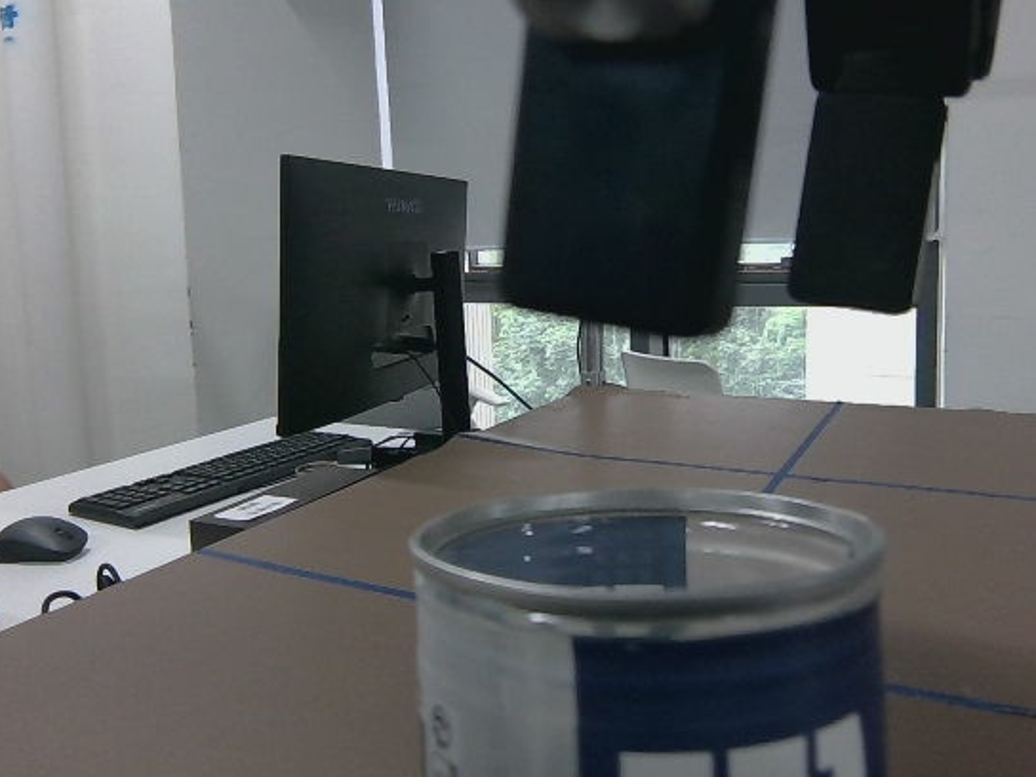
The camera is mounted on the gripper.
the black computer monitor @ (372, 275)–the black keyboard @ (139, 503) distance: 421 mm.
